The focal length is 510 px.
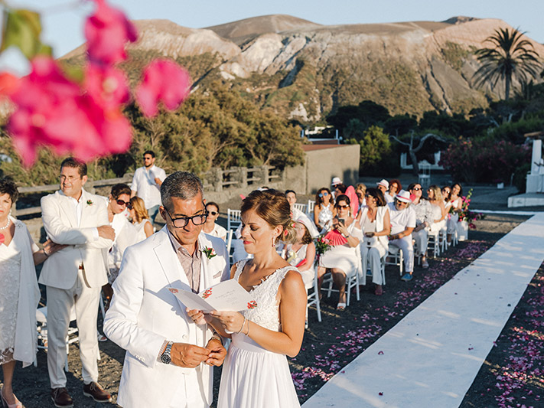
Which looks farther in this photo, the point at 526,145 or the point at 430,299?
the point at 526,145

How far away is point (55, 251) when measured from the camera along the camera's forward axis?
4.40m

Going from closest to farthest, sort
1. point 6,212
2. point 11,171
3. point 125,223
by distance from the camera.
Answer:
1. point 6,212
2. point 125,223
3. point 11,171

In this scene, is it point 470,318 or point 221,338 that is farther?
point 470,318

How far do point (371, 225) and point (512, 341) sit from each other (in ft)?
10.4

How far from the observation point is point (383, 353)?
19.2ft

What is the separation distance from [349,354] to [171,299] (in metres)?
3.74

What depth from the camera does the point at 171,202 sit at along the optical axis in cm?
268

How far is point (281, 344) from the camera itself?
273cm

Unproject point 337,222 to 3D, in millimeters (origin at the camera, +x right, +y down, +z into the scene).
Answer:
(1008, 281, 7819)

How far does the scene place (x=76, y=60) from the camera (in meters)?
0.70

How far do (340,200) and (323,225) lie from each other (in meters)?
1.26

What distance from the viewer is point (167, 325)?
2664mm

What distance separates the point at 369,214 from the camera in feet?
28.8

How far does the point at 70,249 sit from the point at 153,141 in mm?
16113

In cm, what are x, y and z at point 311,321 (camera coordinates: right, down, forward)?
(54, 164, 710)

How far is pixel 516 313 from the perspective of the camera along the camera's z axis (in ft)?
23.5

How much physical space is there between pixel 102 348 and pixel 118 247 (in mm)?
1197

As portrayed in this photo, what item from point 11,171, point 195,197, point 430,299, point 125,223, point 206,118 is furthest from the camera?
point 206,118

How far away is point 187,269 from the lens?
2.80 m

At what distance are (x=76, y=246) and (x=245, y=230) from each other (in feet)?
7.49

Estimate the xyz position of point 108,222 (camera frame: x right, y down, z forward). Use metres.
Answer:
(-1.52, 0.17, 4.73)

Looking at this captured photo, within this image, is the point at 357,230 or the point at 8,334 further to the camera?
the point at 357,230
